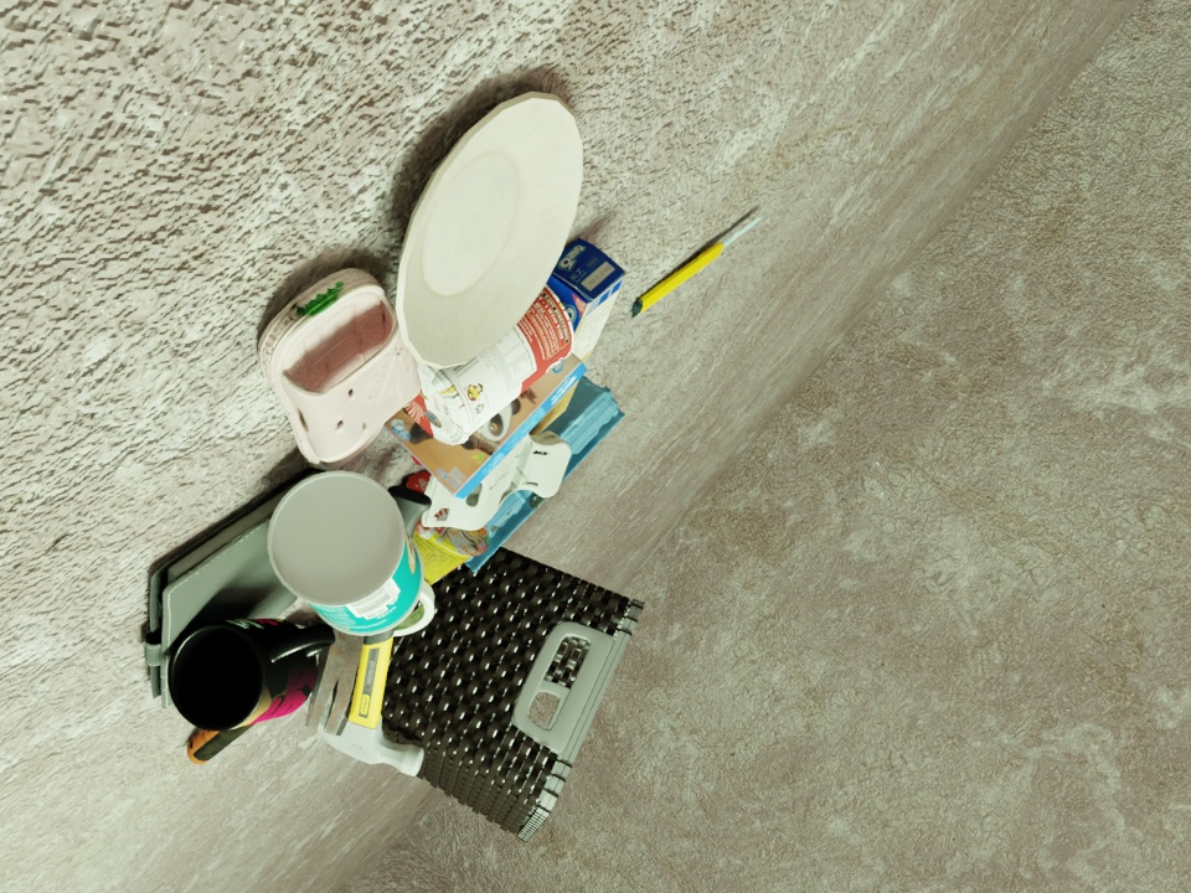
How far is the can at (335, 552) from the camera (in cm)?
88.3
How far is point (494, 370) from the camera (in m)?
0.810
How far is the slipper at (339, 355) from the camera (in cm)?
76.8
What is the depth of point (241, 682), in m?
0.854
